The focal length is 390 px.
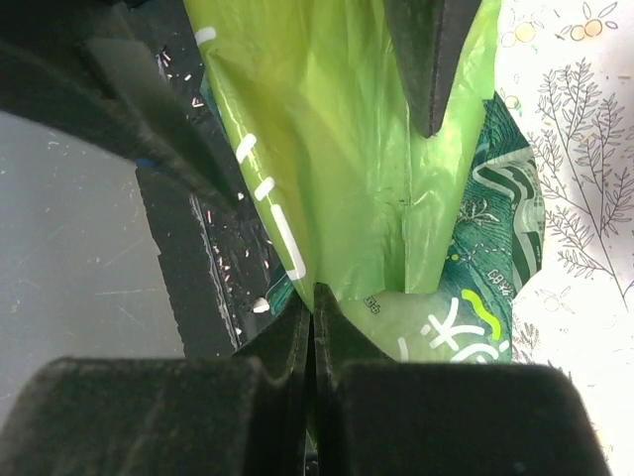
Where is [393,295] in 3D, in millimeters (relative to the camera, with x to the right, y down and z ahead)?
(33, 23, 167)

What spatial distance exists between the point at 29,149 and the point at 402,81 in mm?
419

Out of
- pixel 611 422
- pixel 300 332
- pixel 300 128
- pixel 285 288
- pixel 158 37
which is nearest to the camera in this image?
pixel 300 332

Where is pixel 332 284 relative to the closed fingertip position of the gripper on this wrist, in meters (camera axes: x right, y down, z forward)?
(0.007, -0.003, 0.006)

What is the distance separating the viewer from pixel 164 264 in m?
0.347

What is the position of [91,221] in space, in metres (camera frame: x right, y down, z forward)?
(-0.219, -0.020, 0.374)

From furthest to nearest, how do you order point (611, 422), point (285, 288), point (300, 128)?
1. point (611, 422)
2. point (285, 288)
3. point (300, 128)

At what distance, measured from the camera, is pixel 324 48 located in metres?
0.129

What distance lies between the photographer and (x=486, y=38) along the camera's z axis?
0.135 metres

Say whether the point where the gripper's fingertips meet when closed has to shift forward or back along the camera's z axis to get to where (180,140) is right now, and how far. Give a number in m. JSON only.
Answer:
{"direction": "back", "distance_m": 0.035}

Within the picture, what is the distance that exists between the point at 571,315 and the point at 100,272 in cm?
39.4

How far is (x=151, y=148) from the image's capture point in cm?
10.6

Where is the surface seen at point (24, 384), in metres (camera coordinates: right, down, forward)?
(-0.325, 0.157, 0.426)

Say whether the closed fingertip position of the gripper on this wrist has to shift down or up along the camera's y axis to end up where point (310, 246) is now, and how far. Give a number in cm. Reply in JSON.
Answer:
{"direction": "up", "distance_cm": 1.8}

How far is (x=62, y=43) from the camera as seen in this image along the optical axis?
0.074m

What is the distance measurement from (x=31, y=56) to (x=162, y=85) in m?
0.049

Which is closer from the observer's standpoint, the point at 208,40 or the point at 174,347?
the point at 208,40

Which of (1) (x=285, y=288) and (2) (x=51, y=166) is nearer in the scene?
(1) (x=285, y=288)

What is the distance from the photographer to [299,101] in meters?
0.128

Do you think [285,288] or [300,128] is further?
[285,288]

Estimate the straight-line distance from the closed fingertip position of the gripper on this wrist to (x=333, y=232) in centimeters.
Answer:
2.4

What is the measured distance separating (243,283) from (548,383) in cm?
30.3

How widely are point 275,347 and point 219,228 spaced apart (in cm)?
25.6

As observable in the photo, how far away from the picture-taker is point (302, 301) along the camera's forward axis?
119mm

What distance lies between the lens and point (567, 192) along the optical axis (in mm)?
241

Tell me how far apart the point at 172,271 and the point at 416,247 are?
25.3 centimetres

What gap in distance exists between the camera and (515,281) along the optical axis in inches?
6.72
